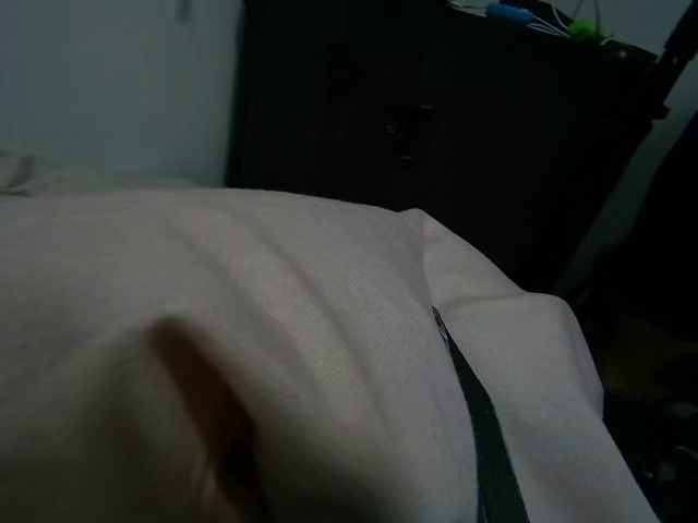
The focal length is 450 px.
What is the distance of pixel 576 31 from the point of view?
1.780 ft

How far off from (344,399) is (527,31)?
615mm

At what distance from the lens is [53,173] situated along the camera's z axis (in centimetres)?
71.2

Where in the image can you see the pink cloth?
[273, 327]

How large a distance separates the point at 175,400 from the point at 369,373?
2.8 cm

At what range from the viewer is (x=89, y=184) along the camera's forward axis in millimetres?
712

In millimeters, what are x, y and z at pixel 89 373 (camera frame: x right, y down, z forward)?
(-36, 16, 61)

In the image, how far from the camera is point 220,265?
0.066 m

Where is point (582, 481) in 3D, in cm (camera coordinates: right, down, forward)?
(4.0, 3.9, 7.7)

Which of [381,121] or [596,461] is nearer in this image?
[596,461]

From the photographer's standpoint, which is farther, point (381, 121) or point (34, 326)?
point (381, 121)

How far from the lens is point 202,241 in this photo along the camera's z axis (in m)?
0.067

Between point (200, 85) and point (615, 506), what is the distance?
3.114 feet

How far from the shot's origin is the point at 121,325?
0.063 m

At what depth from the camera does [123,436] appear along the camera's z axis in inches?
2.52

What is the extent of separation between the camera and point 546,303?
0.115 meters

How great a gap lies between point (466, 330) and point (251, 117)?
0.903m
